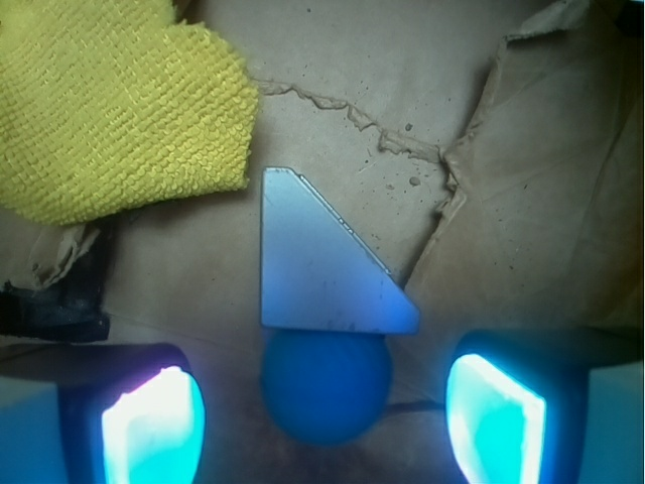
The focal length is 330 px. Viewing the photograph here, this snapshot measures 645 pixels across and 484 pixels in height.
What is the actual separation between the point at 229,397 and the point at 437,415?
0.247 feet

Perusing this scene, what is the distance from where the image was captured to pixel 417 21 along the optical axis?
10.8cm

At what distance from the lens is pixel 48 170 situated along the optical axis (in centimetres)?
8.4

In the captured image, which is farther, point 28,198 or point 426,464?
point 426,464

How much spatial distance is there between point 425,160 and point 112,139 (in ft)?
0.318

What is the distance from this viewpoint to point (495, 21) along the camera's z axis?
10.7 cm

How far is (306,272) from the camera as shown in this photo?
0.323 ft

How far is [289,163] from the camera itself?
4.45 inches

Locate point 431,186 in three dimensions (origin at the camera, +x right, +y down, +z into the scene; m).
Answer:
(0.043, -0.021, 0.114)

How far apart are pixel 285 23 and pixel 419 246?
0.089m

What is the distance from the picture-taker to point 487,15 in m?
0.107

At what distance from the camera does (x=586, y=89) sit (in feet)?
0.337

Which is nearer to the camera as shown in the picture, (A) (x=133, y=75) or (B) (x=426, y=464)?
(A) (x=133, y=75)

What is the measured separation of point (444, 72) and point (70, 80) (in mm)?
114

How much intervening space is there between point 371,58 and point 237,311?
0.322ft

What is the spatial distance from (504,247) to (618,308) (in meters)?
0.046

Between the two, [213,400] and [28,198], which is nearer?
[28,198]

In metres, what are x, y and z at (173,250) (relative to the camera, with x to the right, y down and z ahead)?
(-0.047, 0.001, 0.117)

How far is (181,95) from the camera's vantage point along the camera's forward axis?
88 mm

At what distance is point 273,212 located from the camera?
0.098 meters

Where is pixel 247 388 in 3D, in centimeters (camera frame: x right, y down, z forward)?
(-2.1, 5.1, 11.8)
